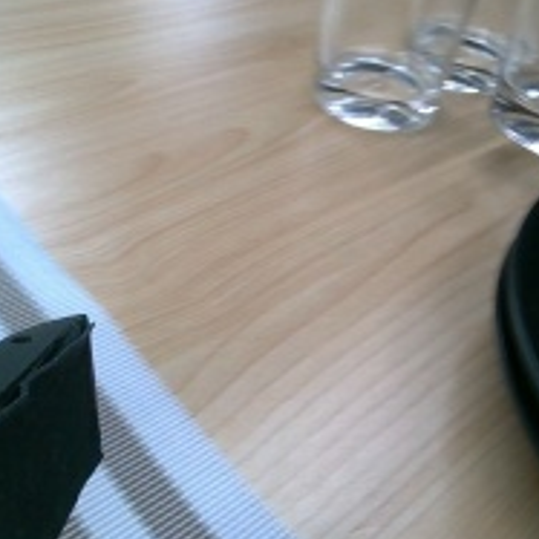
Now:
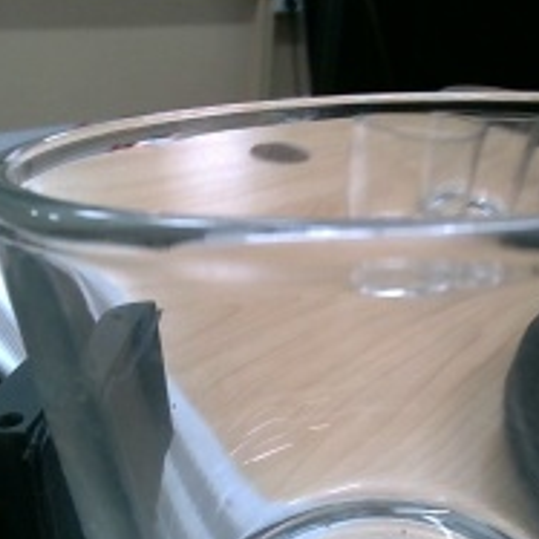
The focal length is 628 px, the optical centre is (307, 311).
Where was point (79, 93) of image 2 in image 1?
out of view
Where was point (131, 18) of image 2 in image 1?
out of view
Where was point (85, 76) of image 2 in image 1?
out of view
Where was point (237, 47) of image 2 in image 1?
out of view
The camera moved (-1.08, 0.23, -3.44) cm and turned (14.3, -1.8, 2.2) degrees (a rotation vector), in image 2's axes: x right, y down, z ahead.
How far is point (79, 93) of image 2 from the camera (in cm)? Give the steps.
Match in image 1: out of view, so can't triangulate
Depth by eye ~ 159.8 cm
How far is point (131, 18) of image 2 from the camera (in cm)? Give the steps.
Match in image 1: out of view, so can't triangulate
Depth by eye ~ 160.5 cm
